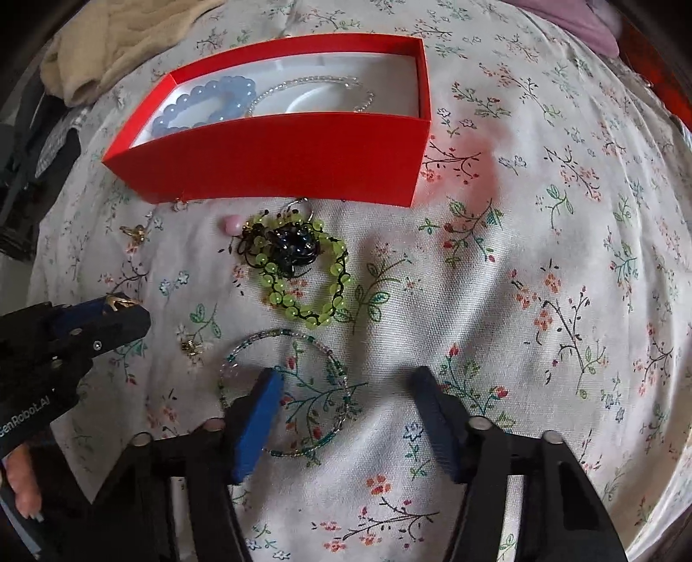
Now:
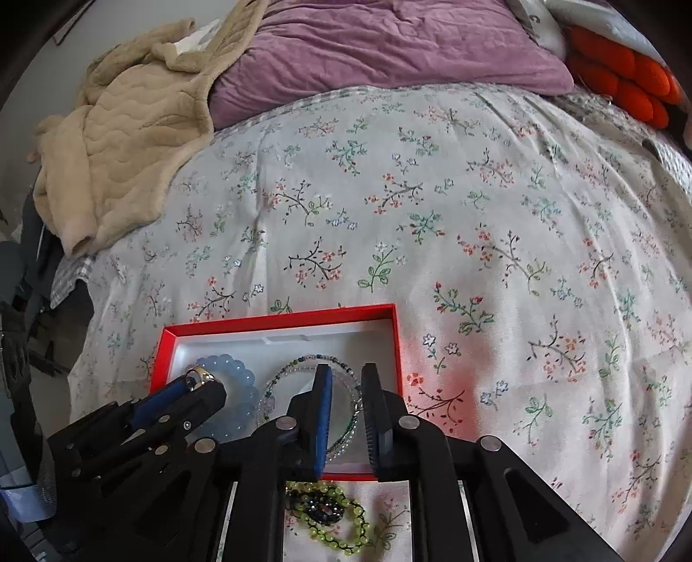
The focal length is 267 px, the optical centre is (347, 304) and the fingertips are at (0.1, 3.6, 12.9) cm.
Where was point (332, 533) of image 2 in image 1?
[293, 295]
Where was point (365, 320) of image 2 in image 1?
[388, 53]
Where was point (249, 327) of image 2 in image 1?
[263, 55]
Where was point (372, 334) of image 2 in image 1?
[394, 63]
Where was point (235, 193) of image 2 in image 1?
[266, 15]
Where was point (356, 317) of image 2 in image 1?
[380, 49]
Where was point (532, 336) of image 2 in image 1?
[548, 146]
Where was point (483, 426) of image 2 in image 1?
[503, 182]
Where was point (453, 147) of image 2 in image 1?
[486, 22]
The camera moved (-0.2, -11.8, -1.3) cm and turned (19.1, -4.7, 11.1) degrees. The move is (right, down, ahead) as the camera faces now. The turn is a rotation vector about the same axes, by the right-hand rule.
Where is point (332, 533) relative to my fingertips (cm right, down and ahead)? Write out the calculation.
Match in image 1: (293, 295)
Lens distortion: too large to triangulate
Depth ~ 13.2 cm
Right of the camera ~ -1.0 cm
Down from the camera ~ 15.7 cm
Offset = (right, down, depth) - fingertips = (-1.0, 15.7, 13.2) - (0.1, 3.6, 12.9) = (-1.1, 12.1, 0.3) cm
Between the fingers? no
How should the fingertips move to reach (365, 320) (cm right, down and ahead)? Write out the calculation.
Match in image 1: (388, 53)
Lens distortion: too large to triangulate
Depth ~ 15.6 cm
Right of the camera = (x - centre x) * depth / focal length = (365 - 347) * 15.6 / 267 = 1.1 cm
Down from the camera = (y - centre y) * depth / focal length = (320 - 304) * 15.6 / 267 = 0.9 cm
Offset = (right, down, depth) - fingertips = (1.1, 0.9, 15.6) - (0.1, 3.6, 12.9) = (1.0, -2.7, 2.7) cm
Between the fingers? no
